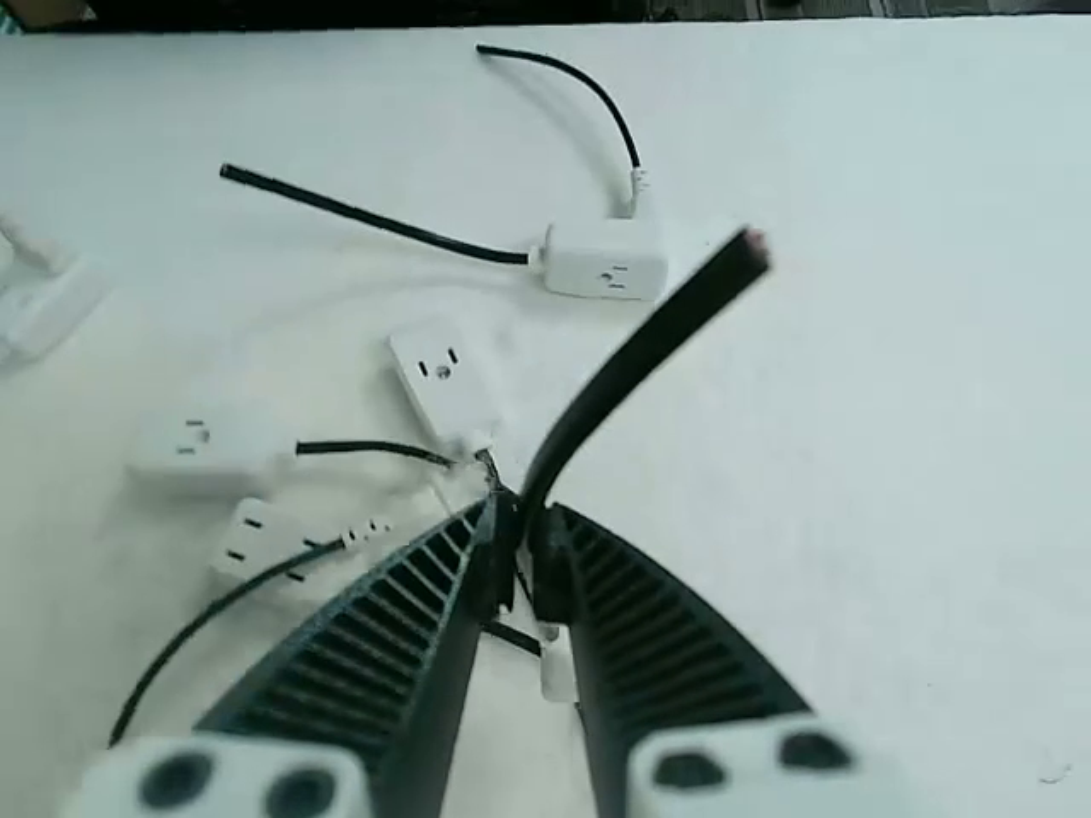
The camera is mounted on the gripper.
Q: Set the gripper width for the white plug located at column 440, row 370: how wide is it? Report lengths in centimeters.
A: 3.1 cm
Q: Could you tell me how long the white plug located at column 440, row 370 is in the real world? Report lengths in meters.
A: 0.052 m
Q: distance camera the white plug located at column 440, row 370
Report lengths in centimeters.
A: 28.0 cm
